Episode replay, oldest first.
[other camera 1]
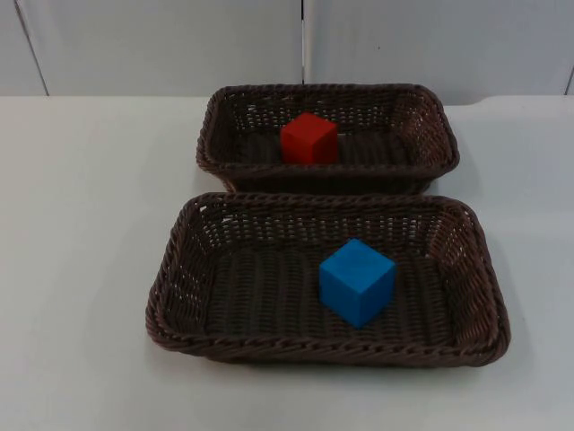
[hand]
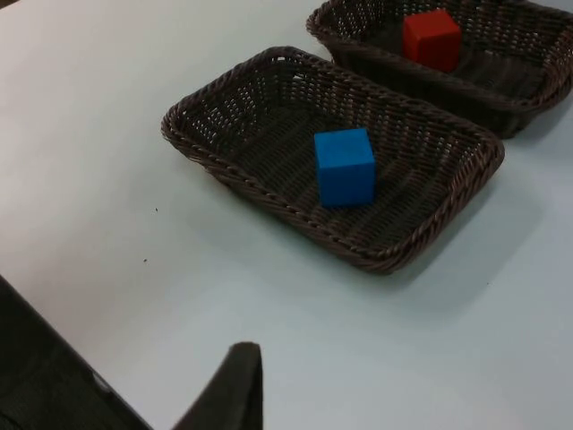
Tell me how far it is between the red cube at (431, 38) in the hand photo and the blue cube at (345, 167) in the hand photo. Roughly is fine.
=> 221mm
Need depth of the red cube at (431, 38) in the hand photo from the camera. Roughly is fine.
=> 598mm
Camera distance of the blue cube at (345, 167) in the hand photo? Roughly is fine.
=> 478mm
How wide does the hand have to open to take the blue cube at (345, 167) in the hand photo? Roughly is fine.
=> 52mm
